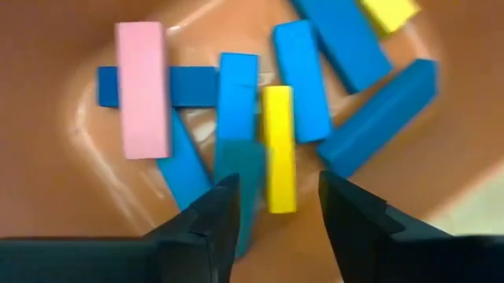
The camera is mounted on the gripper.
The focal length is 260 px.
Prompt: If you sort the pink bar and the yellow block at (277, 94) by x ascending, which is at index 0, the yellow block at (277, 94) or the pink bar?
Response: the pink bar

Prompt: If a line-scan sensor read this frame column by column starting from the left edge, which would it capture first, the pink bar or the yellow block at (277, 94)?
Response: the pink bar

